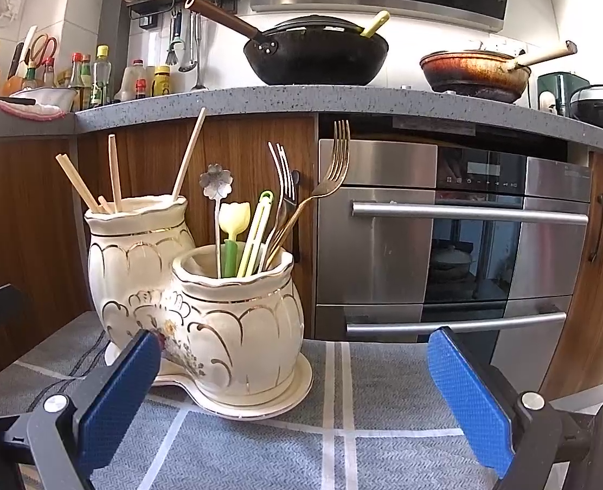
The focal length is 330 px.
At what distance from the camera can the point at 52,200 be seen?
1.605 ft

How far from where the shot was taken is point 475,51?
2.091 ft

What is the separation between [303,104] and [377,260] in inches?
11.29

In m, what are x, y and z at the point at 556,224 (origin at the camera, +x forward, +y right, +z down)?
(0.527, 0.512, -0.039)

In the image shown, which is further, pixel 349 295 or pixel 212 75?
pixel 212 75

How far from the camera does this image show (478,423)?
6.5 cm

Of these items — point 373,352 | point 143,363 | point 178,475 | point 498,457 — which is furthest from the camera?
point 373,352

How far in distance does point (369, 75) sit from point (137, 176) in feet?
1.88

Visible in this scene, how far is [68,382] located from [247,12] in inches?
46.08

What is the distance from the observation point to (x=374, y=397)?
247mm

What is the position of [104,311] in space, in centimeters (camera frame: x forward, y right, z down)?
(21.2, -14.4, 4.9)

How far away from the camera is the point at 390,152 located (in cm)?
51.9

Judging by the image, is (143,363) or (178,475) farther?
(178,475)

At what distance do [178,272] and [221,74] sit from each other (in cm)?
102.8

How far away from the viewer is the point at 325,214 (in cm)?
55.0

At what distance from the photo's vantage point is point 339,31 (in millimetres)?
598

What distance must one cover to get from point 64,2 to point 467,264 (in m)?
1.35

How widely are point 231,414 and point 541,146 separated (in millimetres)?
694

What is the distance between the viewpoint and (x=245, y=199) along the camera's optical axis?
55.0cm

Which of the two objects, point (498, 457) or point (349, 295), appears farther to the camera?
point (349, 295)

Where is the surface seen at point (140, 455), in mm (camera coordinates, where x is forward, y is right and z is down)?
(176, -109, 146)

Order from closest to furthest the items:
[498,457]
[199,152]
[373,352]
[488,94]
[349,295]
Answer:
1. [498,457]
2. [373,352]
3. [199,152]
4. [349,295]
5. [488,94]

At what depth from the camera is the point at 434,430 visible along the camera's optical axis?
0.20m
